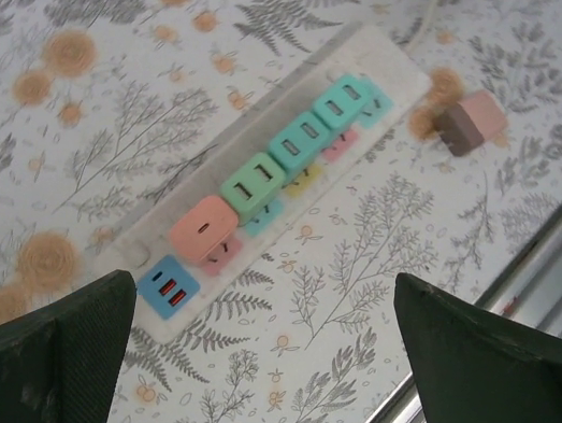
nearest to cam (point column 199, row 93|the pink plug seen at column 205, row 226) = pink plug seen at column 205, row 226
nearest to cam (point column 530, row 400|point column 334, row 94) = point column 530, row 400
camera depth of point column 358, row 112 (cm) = 29.7
